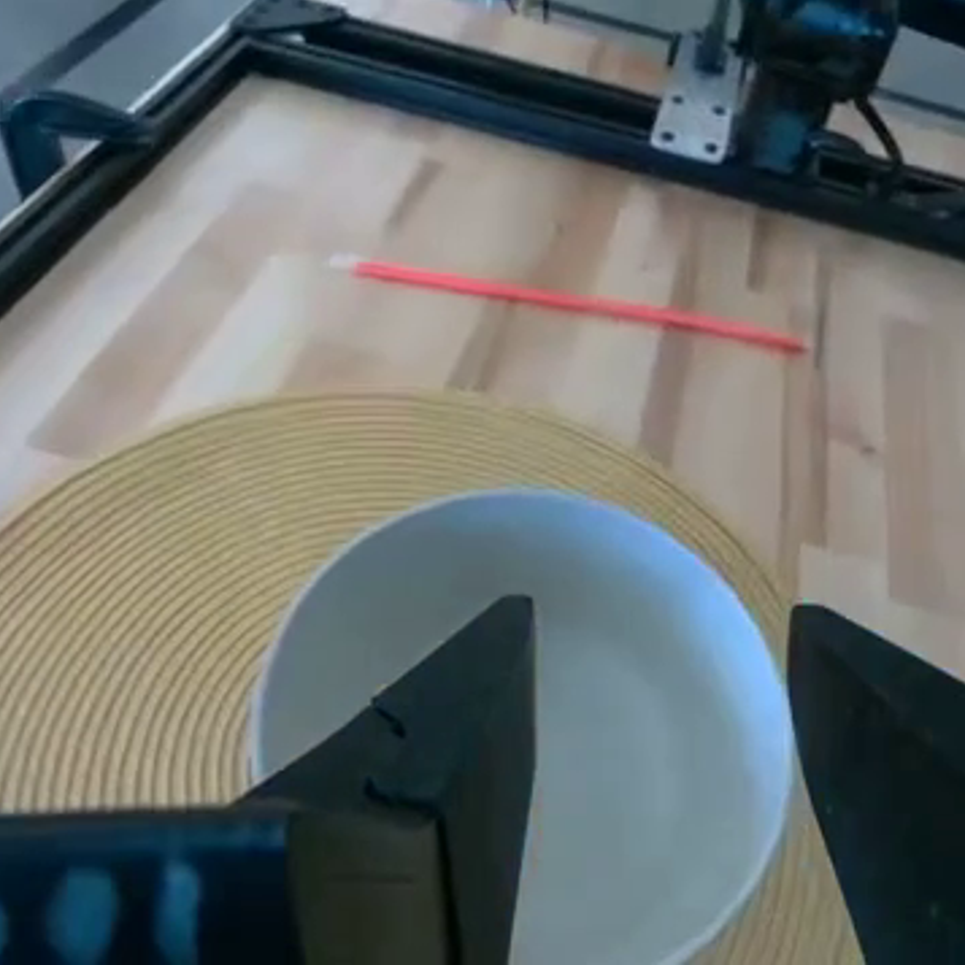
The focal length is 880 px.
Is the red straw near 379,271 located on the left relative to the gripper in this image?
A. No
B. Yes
B. Yes
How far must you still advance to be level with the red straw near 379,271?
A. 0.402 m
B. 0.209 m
A. 0.402 m
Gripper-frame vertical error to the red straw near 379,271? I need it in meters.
0.002 m up
